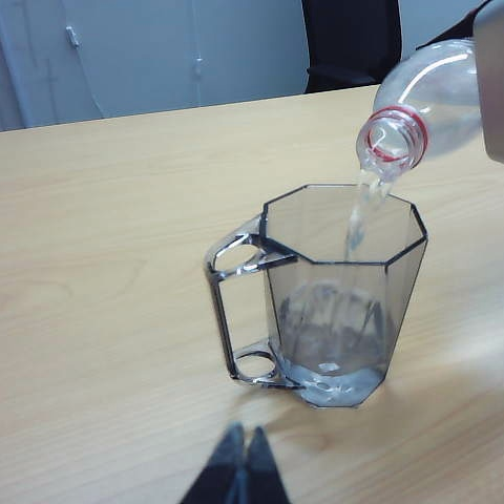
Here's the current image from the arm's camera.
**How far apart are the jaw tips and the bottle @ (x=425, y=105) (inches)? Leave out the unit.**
7.3

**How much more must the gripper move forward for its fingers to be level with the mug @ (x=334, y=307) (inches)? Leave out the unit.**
4.5

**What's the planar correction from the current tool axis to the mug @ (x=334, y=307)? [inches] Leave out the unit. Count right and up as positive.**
[+1.1, -1.9]

